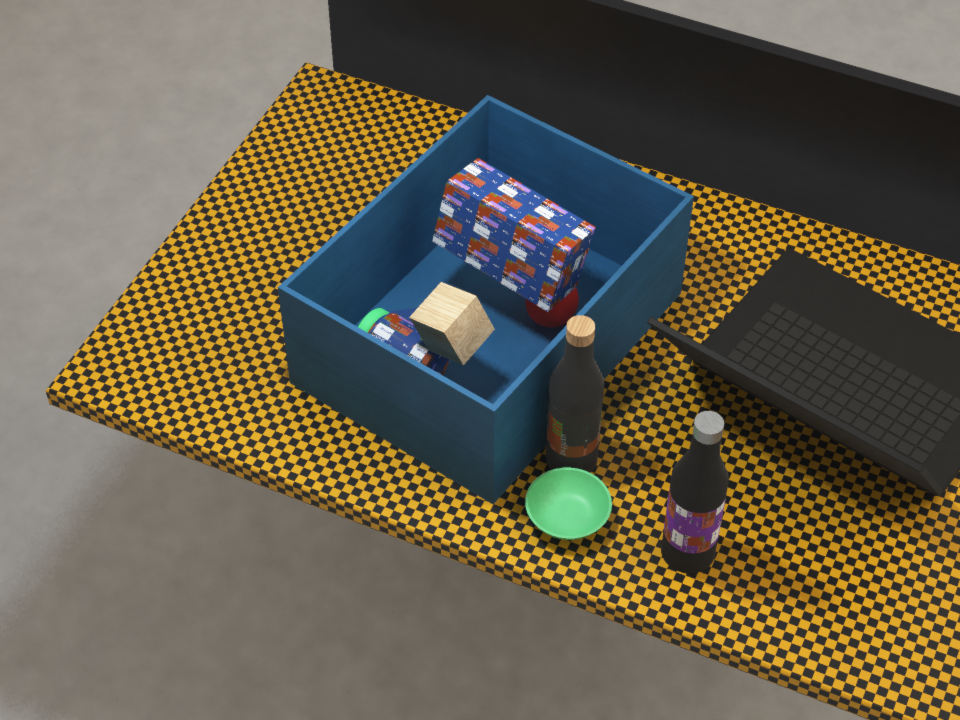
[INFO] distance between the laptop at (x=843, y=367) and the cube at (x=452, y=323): 49 cm
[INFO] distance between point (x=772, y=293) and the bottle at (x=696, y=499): 44 cm
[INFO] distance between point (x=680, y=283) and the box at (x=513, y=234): 26 cm
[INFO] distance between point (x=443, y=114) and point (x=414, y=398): 60 cm
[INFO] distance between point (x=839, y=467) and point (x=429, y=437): 47 cm
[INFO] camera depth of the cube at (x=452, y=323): 196 cm
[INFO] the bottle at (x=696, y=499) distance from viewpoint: 182 cm
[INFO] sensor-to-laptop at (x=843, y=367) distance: 210 cm
